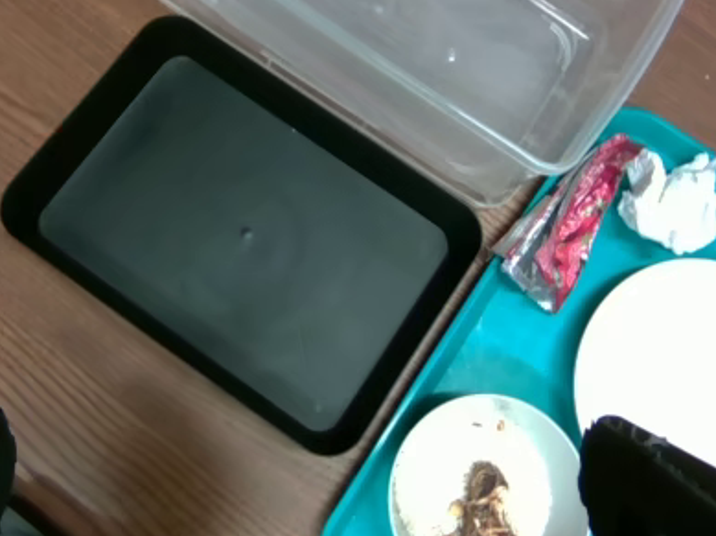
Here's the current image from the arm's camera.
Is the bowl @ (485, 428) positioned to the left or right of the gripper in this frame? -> It's right for the bowl @ (485, 428).
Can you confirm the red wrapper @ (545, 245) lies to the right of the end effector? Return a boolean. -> True
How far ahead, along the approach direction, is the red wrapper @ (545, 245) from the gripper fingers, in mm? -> 286 mm.
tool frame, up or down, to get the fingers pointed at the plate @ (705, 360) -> To aim directly at the plate @ (705, 360), the end effector must shift, in its own frame, down.
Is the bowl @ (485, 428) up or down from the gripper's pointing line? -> In the gripper frame, pointing straight at the bowl @ (485, 428) requires the gripper to move down.
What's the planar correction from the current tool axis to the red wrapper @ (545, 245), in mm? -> It's 166 mm to the right and 115 mm down.
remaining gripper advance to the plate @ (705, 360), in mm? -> Close to 258 mm.
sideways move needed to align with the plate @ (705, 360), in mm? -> 281 mm to the right, approximately.
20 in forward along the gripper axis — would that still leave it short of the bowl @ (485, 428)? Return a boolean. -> False
